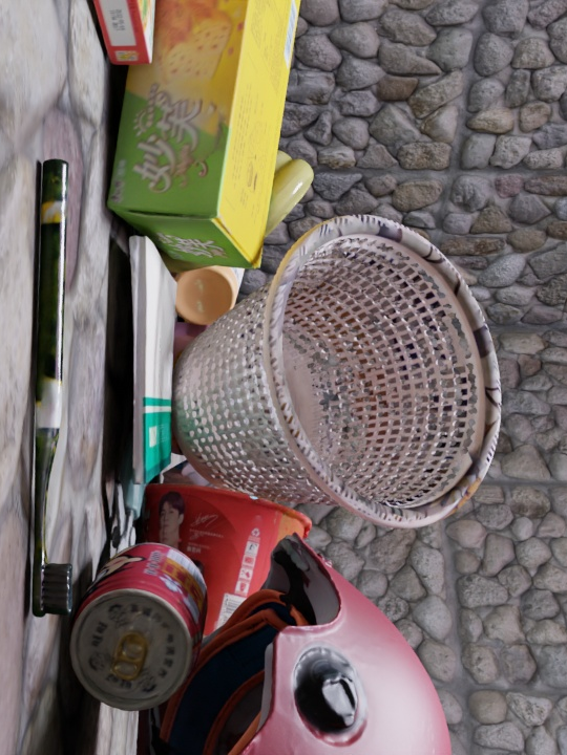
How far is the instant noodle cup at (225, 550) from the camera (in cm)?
75.5
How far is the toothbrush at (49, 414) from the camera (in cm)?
38.9
